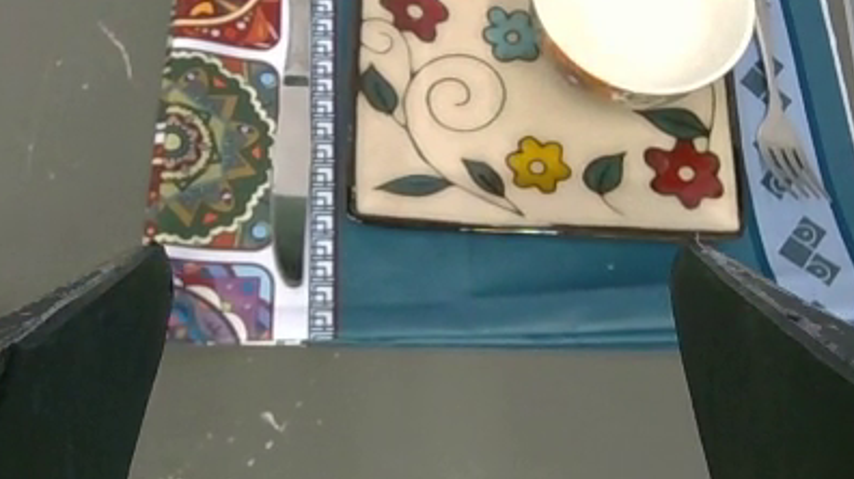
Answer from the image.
Exercise: find the lateral displacement from the fingertips to the floral ceramic plate at (477, 139).
(A) right by 0.024 m (B) left by 0.024 m
A
how far do the fingers have to go forward to get to the floral ceramic plate at (477, 139)
(A) 0.216 m (B) 0.026 m (C) 0.107 m (D) 0.053 m
A
